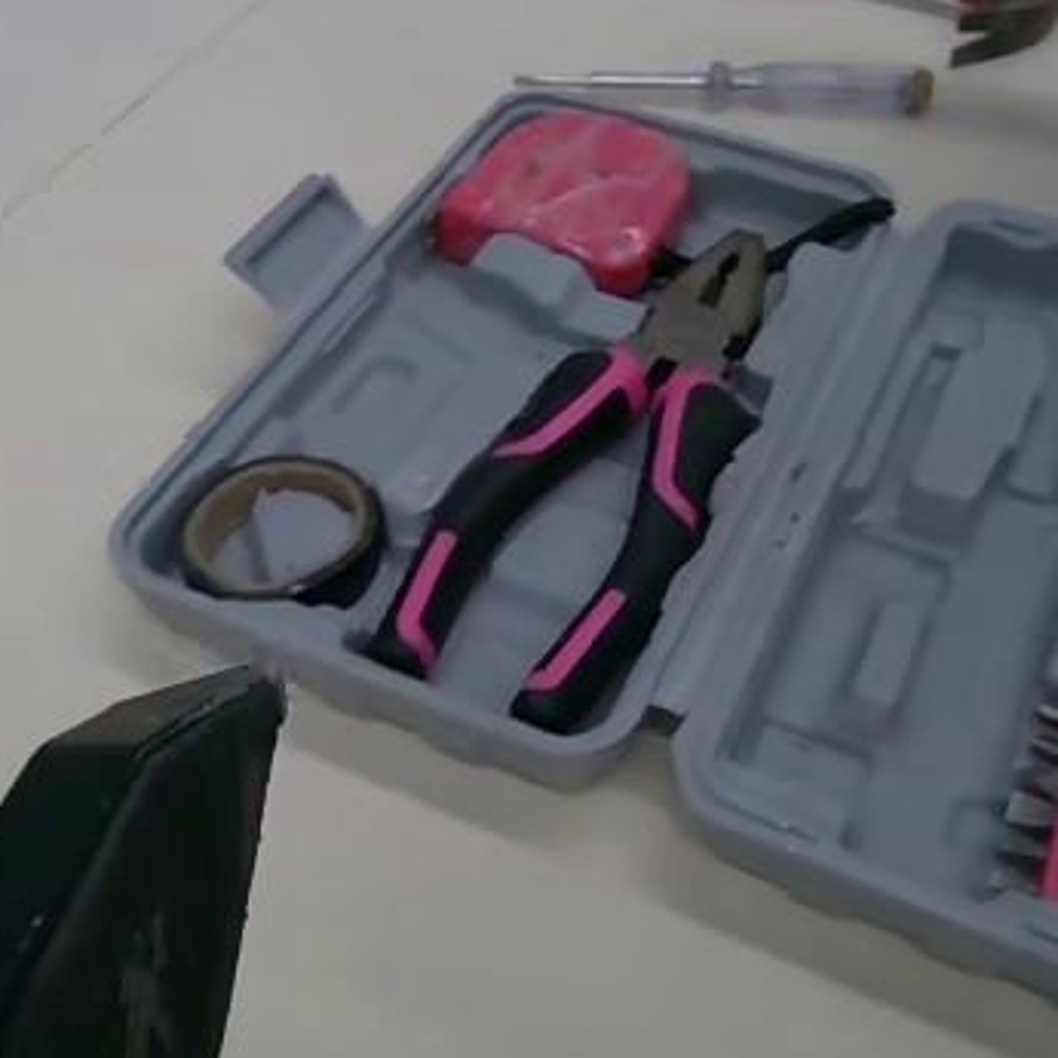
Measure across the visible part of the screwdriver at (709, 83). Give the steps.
Physical size ≈ 13.2 cm
Edges: (516, 76), (930, 92)
Size in pixels = √((930 - 516)² + (92 - 76)²) = 414 px
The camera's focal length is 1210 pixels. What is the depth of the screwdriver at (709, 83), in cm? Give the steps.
Depth = focal length × physical size / size in pixels = 1210 × 13.2 / 414 = 38.6 cm
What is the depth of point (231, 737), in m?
0.09
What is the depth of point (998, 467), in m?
0.27
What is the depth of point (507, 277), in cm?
30.8
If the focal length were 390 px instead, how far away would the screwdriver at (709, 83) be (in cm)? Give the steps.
Depth = focal length × physical size / size in pixels = 390 × 13.2 / 414 = 12.4 cm
